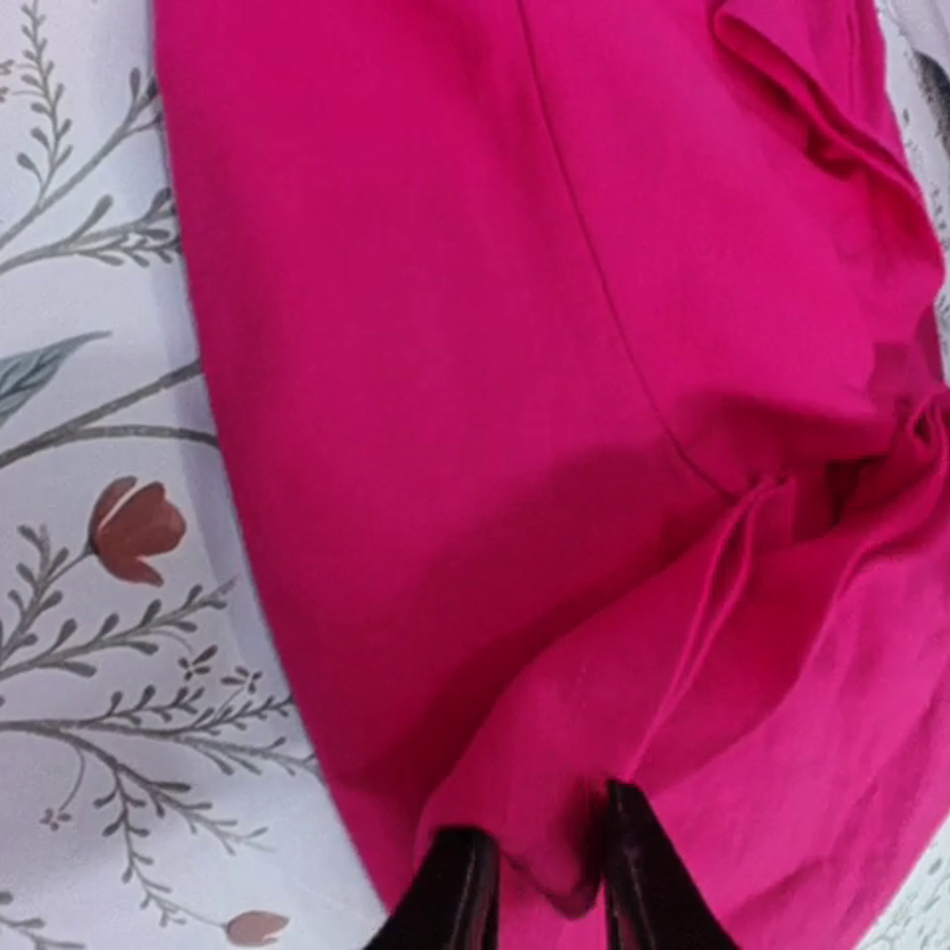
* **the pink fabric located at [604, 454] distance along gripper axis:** 0.06 meters
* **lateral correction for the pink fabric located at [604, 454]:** Right
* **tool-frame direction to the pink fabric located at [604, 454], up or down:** Up
